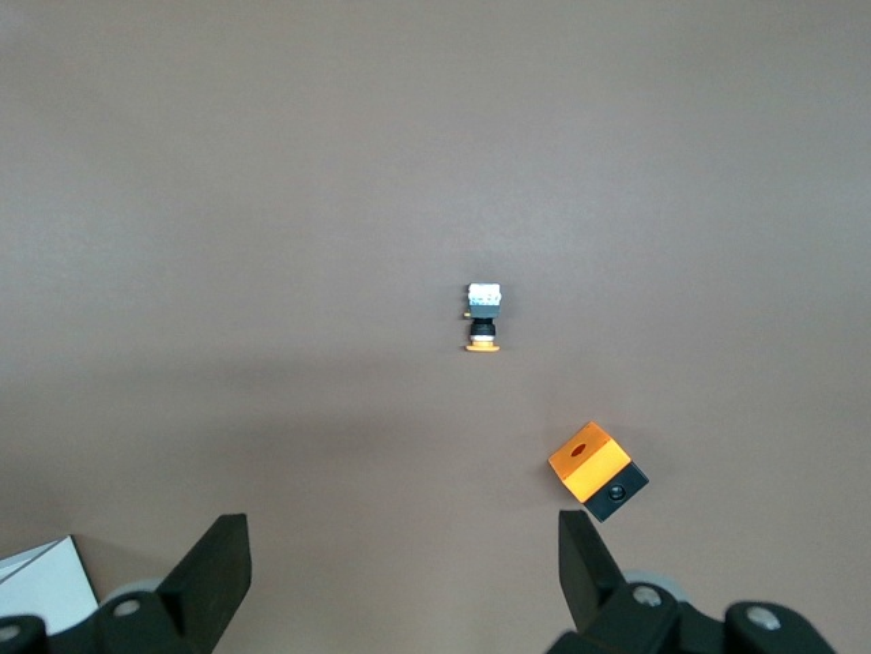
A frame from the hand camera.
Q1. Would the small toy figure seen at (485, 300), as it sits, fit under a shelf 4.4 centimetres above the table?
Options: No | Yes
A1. Yes

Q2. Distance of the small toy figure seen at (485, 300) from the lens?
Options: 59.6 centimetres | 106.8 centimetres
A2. 59.6 centimetres

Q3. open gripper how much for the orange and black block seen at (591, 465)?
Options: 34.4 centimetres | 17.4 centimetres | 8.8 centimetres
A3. 8.8 centimetres

